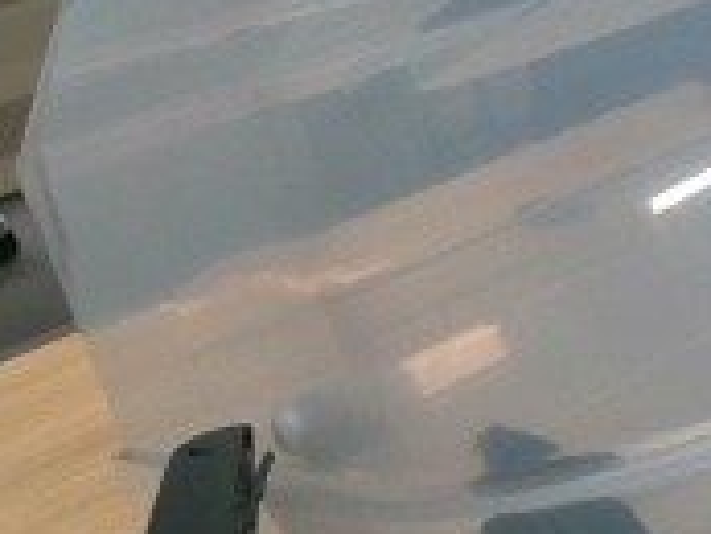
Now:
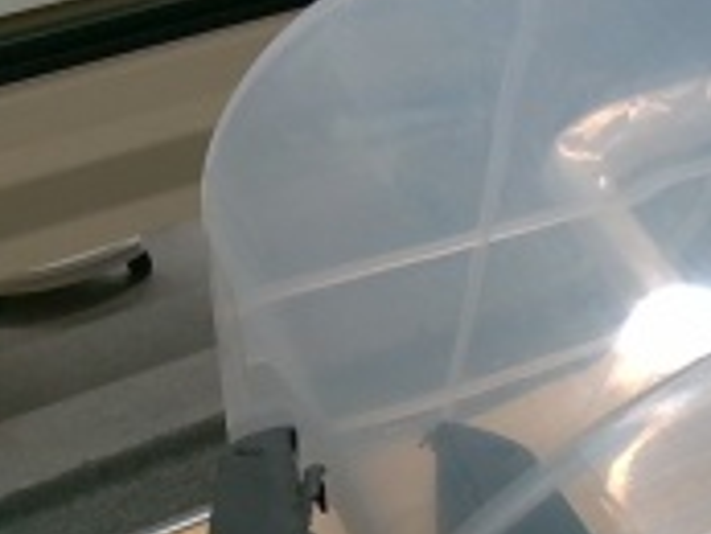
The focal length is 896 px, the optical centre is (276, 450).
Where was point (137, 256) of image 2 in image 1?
[2, 236]
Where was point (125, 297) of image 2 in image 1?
out of view
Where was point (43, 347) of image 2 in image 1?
out of view
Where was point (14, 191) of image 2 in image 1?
out of view
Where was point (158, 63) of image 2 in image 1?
out of view
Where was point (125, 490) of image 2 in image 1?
hidden
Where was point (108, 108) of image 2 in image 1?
out of view
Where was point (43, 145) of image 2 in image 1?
out of view
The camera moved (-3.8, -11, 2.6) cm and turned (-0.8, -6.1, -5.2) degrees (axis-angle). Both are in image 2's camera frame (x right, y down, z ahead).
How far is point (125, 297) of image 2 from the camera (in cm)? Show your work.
Same point in image 1: out of view, so can't triangulate
Estimated depth ≈ 187.8 cm
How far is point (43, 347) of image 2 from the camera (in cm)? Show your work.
Same point in image 1: out of view, so can't triangulate
Estimated depth ≈ 177.8 cm
